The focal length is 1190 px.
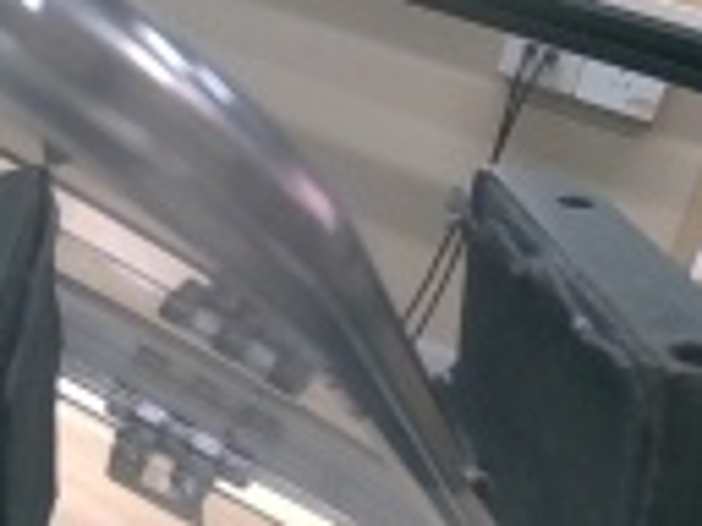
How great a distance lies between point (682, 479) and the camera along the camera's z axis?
78 mm

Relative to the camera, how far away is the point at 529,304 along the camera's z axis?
9.1 centimetres

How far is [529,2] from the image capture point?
97.5cm

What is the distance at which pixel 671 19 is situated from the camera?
1011 mm

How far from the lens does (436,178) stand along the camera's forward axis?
141.3cm

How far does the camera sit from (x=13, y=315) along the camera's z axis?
8.0 centimetres

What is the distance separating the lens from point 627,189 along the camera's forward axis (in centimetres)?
134.4

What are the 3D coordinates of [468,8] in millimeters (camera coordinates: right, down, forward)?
(93, -210, 992)

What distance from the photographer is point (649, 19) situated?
3.202 feet

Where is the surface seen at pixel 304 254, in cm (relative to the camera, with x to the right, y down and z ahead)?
(-0.4, -0.1, 9.6)

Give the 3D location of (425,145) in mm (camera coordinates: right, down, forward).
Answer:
(81, -138, 1408)

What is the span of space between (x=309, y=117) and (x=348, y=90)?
63 mm

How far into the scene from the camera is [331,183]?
147.4 centimetres

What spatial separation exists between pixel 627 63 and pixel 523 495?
0.902 meters

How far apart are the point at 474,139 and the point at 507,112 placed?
0.171ft
